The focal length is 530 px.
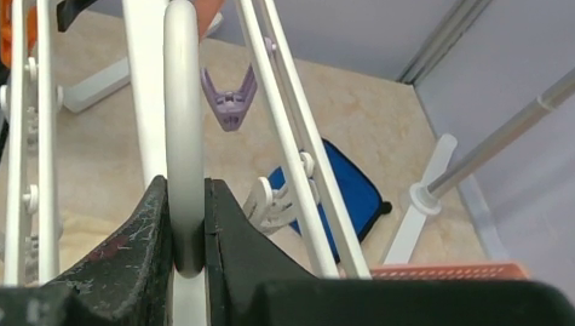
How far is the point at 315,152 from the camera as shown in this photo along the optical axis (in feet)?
0.761

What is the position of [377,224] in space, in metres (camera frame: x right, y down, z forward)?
(0.124, 0.086, 0.786)

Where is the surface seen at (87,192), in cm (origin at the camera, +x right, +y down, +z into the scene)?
(-24.3, 3.6, 61.3)

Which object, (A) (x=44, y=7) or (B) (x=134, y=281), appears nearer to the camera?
(B) (x=134, y=281)

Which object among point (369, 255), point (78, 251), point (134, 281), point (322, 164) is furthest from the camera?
point (369, 255)

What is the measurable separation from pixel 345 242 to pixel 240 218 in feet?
0.351

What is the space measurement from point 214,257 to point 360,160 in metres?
0.779

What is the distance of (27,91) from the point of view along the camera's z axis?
225 millimetres

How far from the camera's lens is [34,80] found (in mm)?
229

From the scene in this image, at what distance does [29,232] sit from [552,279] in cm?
77.3

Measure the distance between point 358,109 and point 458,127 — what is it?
18.4 cm

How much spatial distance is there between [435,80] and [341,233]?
2.974 ft

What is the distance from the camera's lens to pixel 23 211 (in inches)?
7.49

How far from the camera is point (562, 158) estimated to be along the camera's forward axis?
0.811 meters

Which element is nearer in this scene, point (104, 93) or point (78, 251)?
point (78, 251)

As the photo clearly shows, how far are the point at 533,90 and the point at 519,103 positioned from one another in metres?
0.028

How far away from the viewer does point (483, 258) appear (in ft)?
2.780

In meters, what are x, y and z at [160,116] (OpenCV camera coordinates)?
(-0.058, -0.021, 0.231)

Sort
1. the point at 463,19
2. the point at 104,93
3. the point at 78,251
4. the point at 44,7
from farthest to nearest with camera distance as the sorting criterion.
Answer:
the point at 463,19
the point at 104,93
the point at 78,251
the point at 44,7

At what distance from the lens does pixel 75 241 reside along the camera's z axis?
1.859 feet

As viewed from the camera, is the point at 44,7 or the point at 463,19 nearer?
the point at 44,7

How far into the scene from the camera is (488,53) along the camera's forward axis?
94.4cm

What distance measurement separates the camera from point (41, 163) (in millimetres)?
201
